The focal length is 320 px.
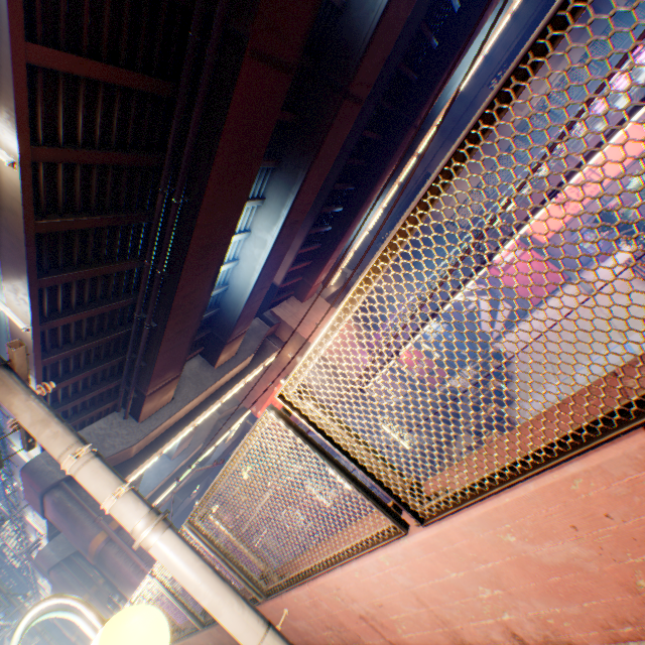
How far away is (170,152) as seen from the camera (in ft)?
27.7

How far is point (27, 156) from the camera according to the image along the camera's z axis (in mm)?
6352

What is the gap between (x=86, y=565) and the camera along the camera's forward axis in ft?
73.0

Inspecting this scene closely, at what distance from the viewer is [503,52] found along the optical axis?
3272 centimetres

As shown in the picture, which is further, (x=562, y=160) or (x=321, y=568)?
(x=321, y=568)

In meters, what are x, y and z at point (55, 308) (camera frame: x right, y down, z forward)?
(-8.13, -0.41, 9.84)

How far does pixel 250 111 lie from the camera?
8.23 m

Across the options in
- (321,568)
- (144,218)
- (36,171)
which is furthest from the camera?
(144,218)

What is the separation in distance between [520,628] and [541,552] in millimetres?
729

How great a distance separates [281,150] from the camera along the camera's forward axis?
13.1 metres

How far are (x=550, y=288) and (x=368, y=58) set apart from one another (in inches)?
707

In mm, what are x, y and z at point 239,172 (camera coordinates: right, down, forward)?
(-2457, -4423, 9531)

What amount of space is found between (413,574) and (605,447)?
1.59m

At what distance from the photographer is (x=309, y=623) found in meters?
3.27

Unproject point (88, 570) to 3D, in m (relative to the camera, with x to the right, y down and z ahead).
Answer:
(-15.96, 16.92, 21.97)

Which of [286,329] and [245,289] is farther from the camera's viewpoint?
[286,329]

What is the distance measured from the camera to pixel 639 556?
1458 mm

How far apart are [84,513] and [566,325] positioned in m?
24.4

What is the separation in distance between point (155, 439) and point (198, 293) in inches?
394

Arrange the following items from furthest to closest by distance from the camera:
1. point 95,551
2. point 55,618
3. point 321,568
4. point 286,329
point 55,618, point 286,329, point 95,551, point 321,568

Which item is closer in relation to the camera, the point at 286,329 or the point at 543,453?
the point at 543,453

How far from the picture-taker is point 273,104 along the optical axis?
8758 millimetres

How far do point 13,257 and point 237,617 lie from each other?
32.3ft
